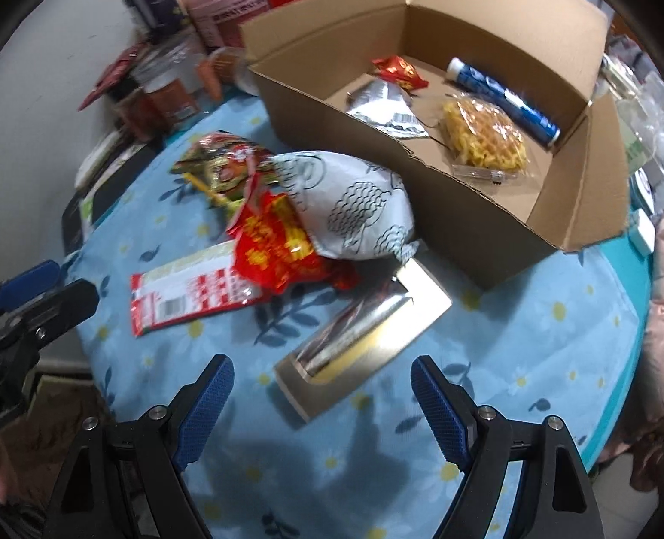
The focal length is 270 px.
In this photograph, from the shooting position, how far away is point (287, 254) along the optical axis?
0.518 ft

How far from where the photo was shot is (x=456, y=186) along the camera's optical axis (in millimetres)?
112

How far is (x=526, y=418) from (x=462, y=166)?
0.700 feet

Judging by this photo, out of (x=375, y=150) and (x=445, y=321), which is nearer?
(x=375, y=150)

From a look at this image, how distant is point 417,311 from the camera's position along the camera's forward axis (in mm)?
134

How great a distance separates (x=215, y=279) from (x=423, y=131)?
0.186 meters

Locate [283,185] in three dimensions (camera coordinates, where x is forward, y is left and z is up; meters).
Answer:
(0.135, 0.025, 0.045)

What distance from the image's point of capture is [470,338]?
6.55 inches

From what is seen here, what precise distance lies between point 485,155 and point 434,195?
10.5 centimetres

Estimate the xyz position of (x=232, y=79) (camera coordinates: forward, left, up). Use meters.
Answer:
(0.232, 0.112, 0.222)

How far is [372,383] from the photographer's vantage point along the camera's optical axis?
0.540 ft

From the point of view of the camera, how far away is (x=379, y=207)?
0.423ft

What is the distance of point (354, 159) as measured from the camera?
13.4cm

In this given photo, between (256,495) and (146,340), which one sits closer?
(256,495)

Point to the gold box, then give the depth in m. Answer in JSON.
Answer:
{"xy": [363, 339], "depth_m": 0.135}

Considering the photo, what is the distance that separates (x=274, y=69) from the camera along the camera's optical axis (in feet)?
0.561

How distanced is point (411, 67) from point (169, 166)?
284mm

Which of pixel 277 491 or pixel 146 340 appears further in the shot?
pixel 146 340
